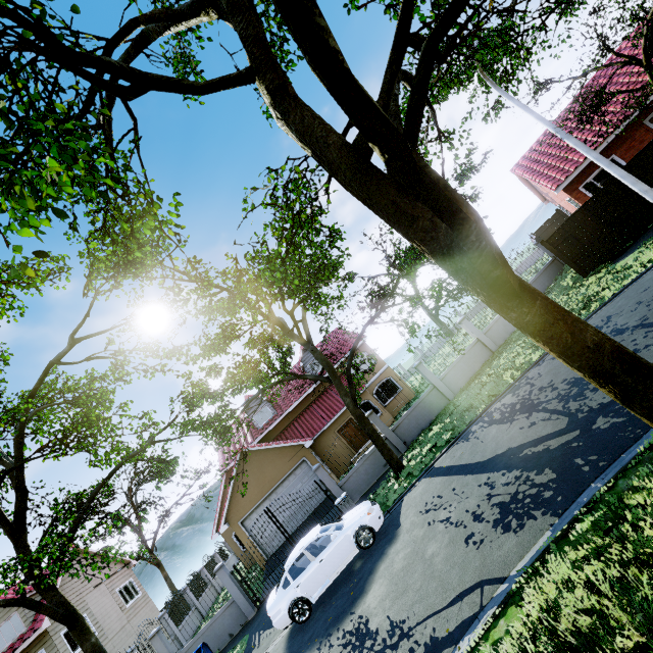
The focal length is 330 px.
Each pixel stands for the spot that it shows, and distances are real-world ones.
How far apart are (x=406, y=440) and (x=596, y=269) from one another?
38.3 feet

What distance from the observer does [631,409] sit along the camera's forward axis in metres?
3.35

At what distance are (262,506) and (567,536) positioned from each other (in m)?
17.6

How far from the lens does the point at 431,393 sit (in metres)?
17.0

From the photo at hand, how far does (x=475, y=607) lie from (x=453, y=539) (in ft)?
6.41

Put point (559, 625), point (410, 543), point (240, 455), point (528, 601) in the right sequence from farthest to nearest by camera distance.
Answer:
point (240, 455) > point (410, 543) > point (528, 601) > point (559, 625)

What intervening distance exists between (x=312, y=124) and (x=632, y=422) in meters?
7.05

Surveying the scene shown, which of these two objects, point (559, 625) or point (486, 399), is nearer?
point (559, 625)

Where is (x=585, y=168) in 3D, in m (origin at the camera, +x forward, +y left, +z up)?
(17.94, -14.21, 8.66)

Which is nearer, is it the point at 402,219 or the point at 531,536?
the point at 402,219

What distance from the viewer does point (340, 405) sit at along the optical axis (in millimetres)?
24578

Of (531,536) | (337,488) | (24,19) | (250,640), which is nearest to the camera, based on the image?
(24,19)

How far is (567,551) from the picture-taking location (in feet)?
15.5

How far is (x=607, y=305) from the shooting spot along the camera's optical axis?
10797 millimetres

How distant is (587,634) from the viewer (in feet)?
11.3

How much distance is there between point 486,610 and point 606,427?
12.8 ft

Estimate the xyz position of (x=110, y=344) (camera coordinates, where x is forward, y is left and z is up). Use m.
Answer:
(13.96, 9.23, -0.76)

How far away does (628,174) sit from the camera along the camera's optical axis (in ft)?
35.3

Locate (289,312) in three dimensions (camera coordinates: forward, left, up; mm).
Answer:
(14766, 1684, 623)

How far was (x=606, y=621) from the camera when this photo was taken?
132 inches

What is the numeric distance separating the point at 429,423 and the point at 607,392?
1404 cm

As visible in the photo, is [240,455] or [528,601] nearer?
[528,601]

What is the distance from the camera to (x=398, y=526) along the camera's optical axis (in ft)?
32.3
